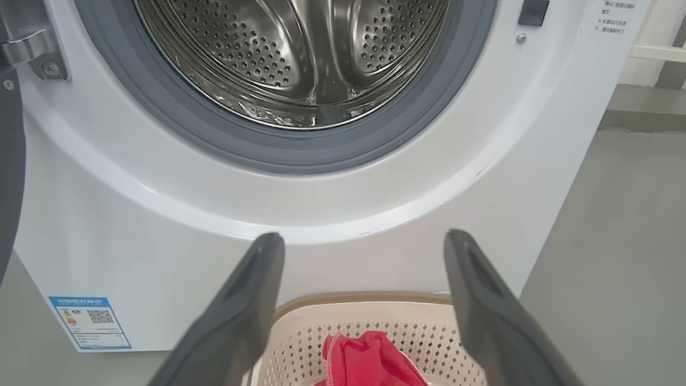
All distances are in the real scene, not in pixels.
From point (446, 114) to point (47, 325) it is 0.593 meters.
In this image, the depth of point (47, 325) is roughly 0.552 meters.
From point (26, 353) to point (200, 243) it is 0.304 meters.
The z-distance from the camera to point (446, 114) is 0.389 meters.
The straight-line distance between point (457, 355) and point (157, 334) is 0.391 meters.
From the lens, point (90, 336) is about 0.518 meters away.
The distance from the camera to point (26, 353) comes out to 0.516 meters.
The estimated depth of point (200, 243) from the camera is 0.446 meters.
